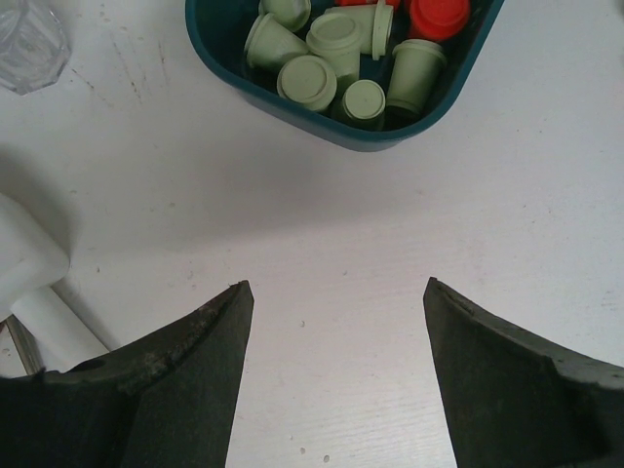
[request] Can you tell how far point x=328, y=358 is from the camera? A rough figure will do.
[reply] 260mm
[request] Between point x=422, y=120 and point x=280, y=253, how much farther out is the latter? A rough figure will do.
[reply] 62mm
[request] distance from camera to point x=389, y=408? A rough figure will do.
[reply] 257mm
